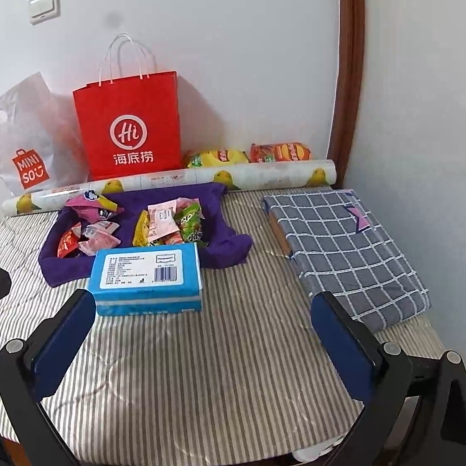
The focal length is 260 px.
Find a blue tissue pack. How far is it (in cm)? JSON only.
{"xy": [157, 278], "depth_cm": 33.0}
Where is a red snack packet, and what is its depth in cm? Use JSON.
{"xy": [67, 246], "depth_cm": 41.6}
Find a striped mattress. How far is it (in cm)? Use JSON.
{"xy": [236, 382], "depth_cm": 26.5}
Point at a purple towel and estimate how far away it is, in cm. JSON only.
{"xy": [227, 248], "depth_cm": 40.3}
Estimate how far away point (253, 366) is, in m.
0.281
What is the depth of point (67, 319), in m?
0.084
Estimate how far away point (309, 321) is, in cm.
32.5
